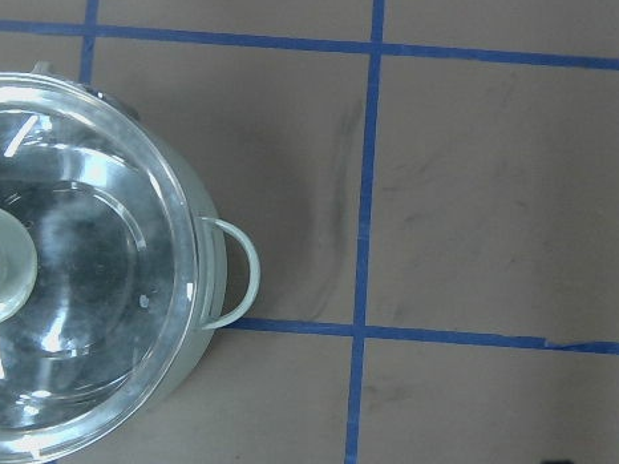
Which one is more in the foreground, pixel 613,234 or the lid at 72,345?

the lid at 72,345

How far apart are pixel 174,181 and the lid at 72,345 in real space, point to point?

12.5 cm

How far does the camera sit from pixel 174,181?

37.6 cm

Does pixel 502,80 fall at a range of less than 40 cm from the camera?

no

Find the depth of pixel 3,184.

39.9 cm

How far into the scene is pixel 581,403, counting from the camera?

50.2 cm

